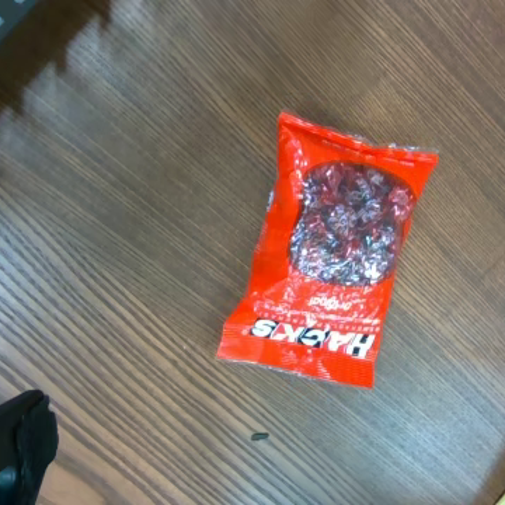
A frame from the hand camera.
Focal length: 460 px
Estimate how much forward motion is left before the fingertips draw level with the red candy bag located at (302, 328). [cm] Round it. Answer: About 18 centimeters.
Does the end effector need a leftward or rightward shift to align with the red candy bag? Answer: Right.
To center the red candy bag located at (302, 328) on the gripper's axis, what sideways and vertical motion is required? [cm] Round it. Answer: 1 centimeter right, 10 centimeters down.
